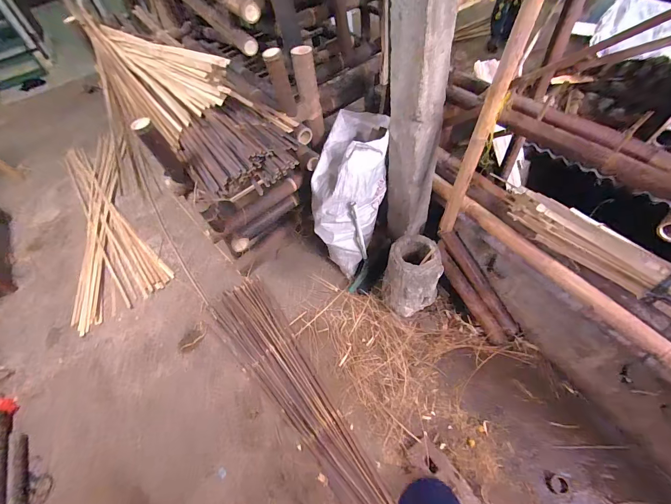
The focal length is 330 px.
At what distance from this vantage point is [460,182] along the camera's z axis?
1262 millimetres

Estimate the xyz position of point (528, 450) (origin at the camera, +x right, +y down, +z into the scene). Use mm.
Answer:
(755, 773, 1271)

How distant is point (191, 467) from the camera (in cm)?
132.6

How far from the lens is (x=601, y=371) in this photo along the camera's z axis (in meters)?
1.271

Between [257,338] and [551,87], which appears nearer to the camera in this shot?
[551,87]

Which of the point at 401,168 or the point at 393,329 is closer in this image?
the point at 401,168

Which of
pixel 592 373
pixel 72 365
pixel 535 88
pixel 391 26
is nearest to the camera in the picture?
pixel 391 26

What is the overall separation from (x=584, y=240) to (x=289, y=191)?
4.059 ft

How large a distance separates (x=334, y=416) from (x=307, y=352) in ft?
1.032

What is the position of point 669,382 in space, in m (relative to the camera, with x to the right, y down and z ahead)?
(1.074, 0.419, 1.047)

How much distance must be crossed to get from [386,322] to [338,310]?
0.249 metres

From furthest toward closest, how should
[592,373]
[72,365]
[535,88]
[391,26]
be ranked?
1. [72,365]
2. [592,373]
3. [535,88]
4. [391,26]

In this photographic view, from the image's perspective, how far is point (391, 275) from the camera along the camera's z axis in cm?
148.1

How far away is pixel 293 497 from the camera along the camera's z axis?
49.01 inches

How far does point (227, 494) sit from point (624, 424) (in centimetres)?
155.7

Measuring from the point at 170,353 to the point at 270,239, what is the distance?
0.798m

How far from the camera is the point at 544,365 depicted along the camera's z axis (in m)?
1.417

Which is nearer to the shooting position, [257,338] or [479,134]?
[479,134]

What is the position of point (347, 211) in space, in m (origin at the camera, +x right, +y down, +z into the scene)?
(0.057, -0.188, 1.507)

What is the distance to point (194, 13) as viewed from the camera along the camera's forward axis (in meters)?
2.216

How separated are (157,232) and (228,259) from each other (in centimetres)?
62.1

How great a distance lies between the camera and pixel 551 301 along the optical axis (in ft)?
4.387

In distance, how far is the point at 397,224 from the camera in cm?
166.0
